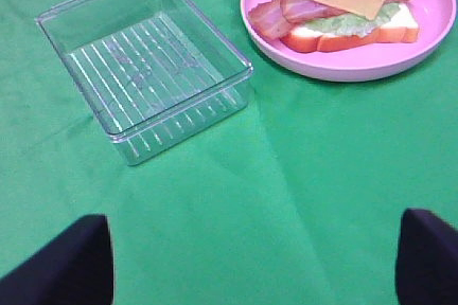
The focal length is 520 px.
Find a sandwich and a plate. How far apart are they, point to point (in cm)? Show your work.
Sandwich: at (345, 4), depth: about 50.8 cm
Plate: at (375, 60), depth: about 50.0 cm
Difference in the image plane: about 6.2 cm
Depth difference = 50.8 - 50.0 = 0.8 cm
Total distance = sqrt(difference in the image plane^2 + depth difference^2) = sqrt(6.2^2 + 0.8^2) = 6.3 cm
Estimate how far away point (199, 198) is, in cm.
41.8
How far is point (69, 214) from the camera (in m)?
0.417
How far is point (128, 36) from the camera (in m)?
0.554
